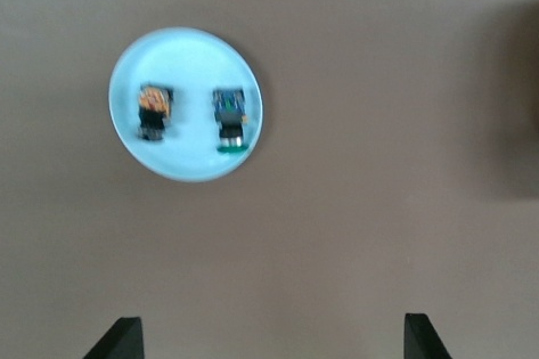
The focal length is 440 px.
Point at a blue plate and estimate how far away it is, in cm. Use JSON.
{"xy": [190, 60], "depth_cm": 52.8}
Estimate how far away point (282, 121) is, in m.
0.553
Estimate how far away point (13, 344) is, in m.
0.672
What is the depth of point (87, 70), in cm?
53.4
